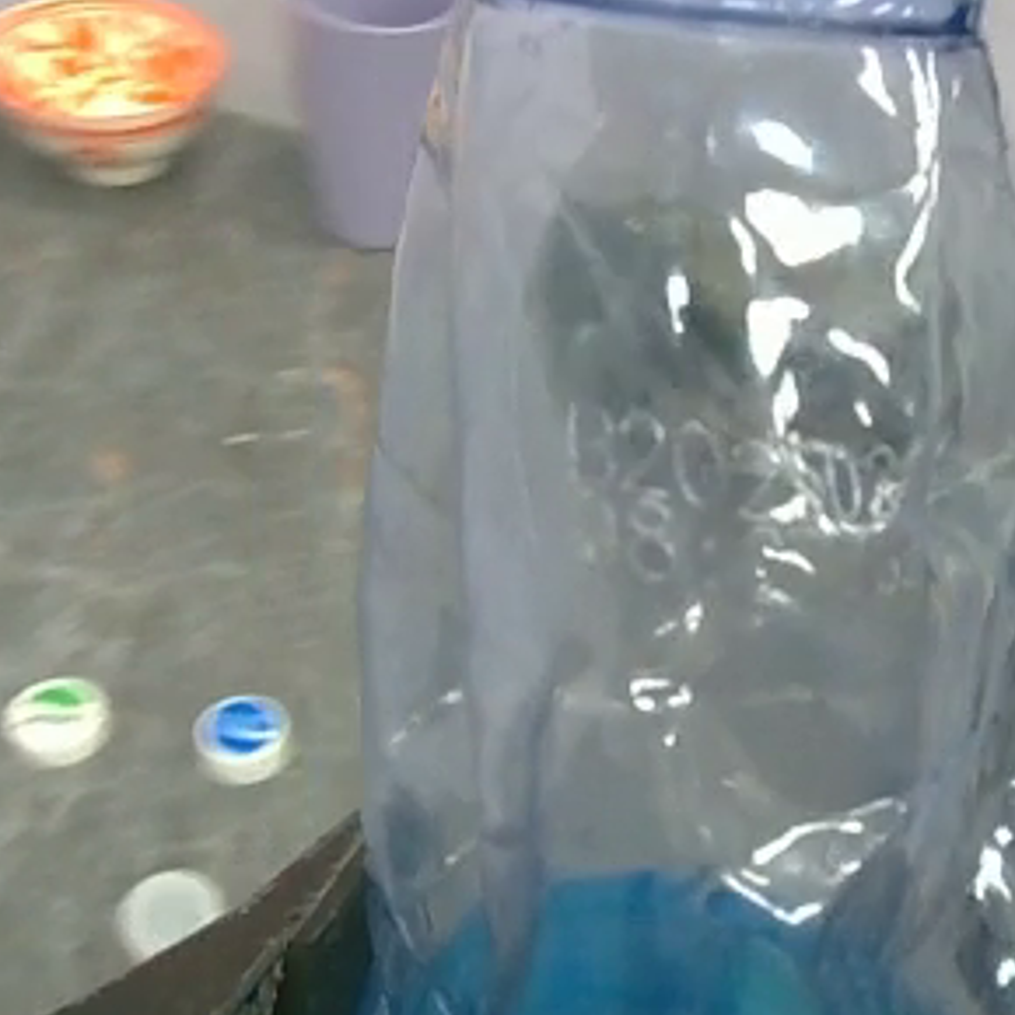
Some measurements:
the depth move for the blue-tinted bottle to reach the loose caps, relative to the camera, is farther
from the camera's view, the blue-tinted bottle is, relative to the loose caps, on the right.
